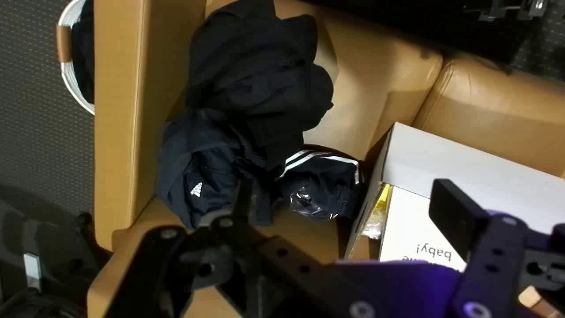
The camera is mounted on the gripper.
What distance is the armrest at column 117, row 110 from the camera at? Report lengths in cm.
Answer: 66
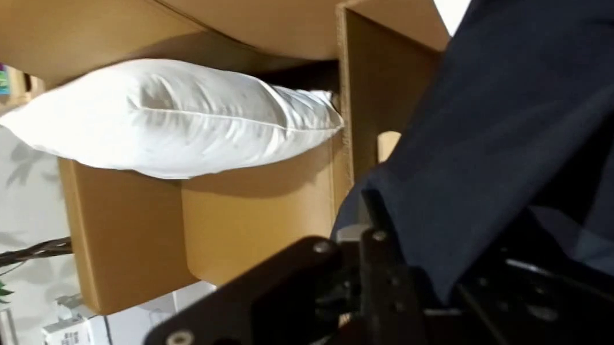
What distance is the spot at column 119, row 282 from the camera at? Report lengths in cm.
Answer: 109
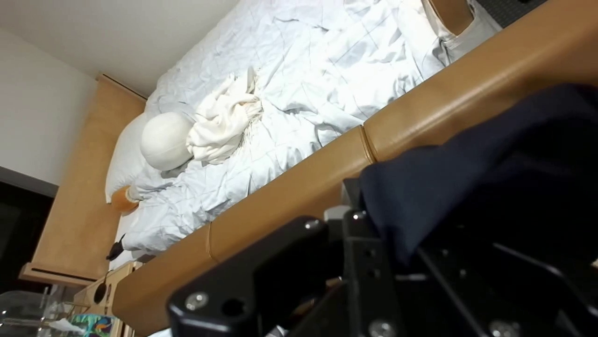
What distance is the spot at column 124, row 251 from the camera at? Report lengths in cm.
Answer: 195
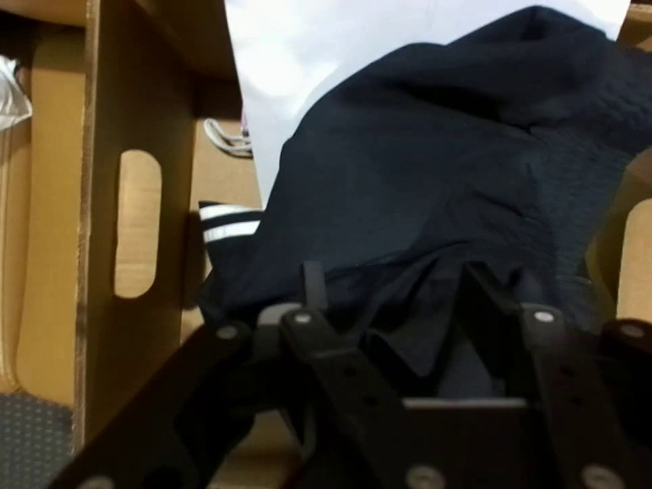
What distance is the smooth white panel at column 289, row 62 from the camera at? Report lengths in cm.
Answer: 30
